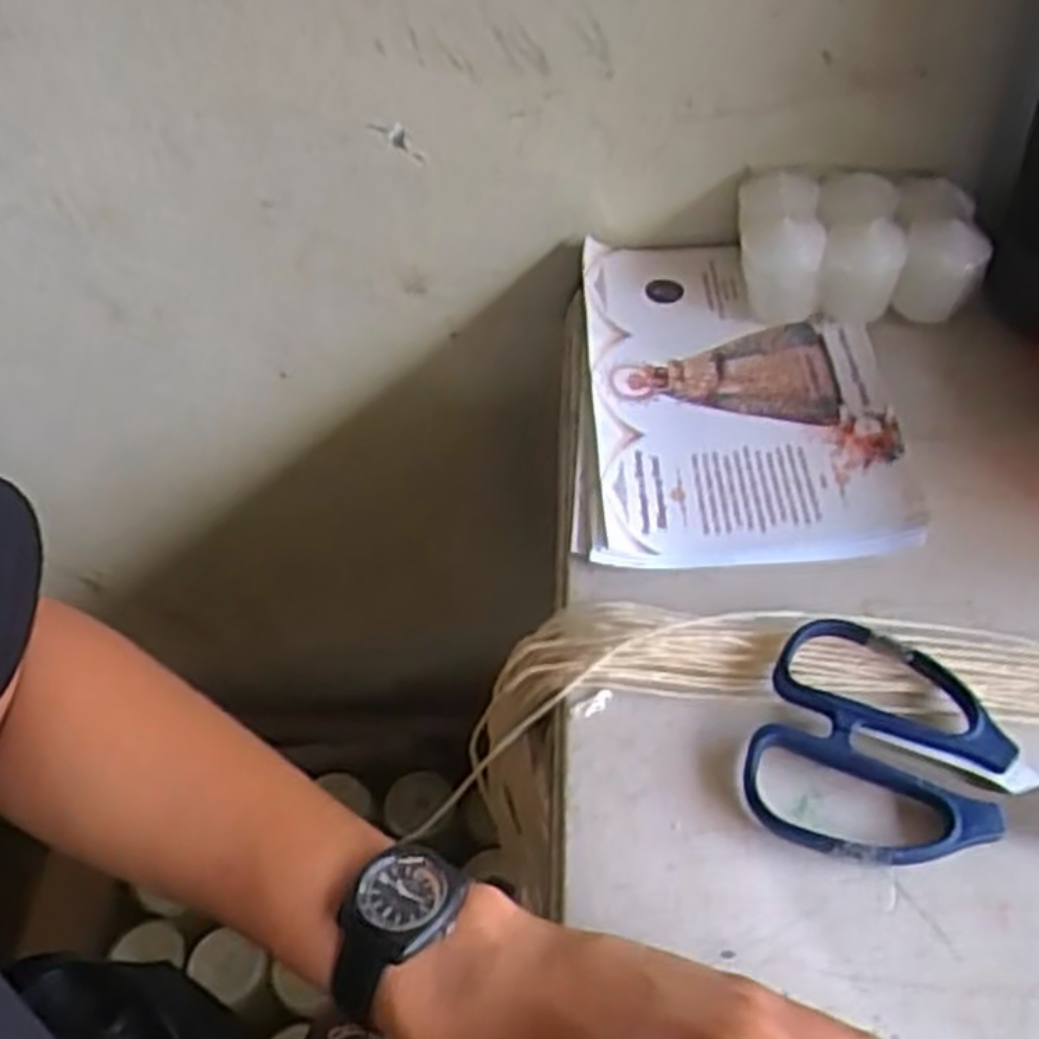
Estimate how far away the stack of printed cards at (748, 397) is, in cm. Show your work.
Endpoints: (593, 522), (927, 519)
Physical size ≈ 16.1 cm
Size in the image = √((927 - 593)² + (522 - 519)²) = 334 px
Focal length ≈ 1040 px
Depth = focal length · physical size / size in the image = 1040 · 16.1 / 334 = 50.1 cm
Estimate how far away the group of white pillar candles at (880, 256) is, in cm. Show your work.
Endpoints: (740, 246), (992, 246)
Physical size ≈ 12.7 cm
Size in the image = 992 - 740 = 252 px
Depth = focal length · physical size / size in the image = 1040 · 12.7 / 252 = 52.4 cm
